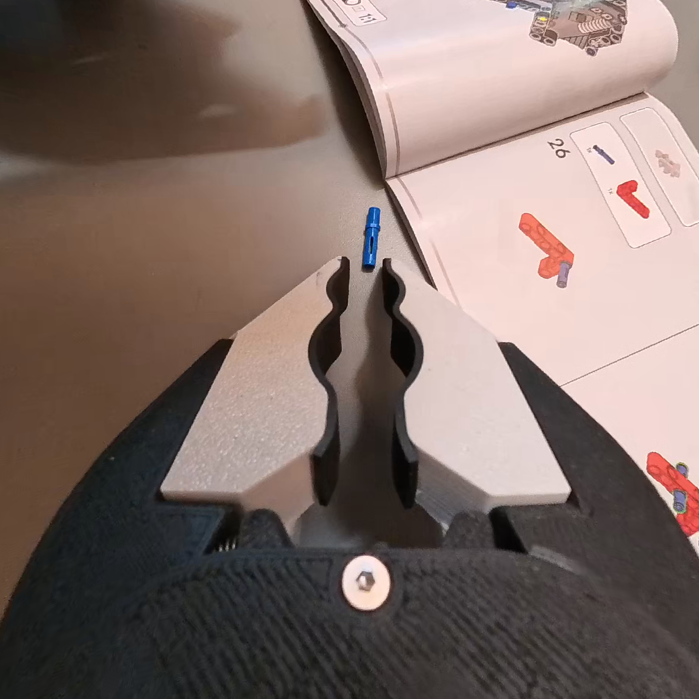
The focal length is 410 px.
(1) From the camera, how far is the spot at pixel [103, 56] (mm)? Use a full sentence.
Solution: Along the camera's viewing axis, the spot at pixel [103, 56] is 166 mm out.
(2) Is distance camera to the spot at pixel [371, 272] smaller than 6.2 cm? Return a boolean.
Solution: false
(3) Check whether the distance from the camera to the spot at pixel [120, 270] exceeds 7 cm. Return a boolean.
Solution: true
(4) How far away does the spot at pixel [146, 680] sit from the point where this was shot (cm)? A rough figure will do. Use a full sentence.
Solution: Looking through the camera, the spot at pixel [146, 680] is about 5 cm away.
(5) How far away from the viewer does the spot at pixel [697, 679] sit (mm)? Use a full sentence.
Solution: Seen from the camera, the spot at pixel [697, 679] lies at a depth of 47 mm.
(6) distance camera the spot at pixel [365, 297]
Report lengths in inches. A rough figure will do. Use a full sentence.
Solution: Looking through the camera, the spot at pixel [365, 297] is about 6 in away.
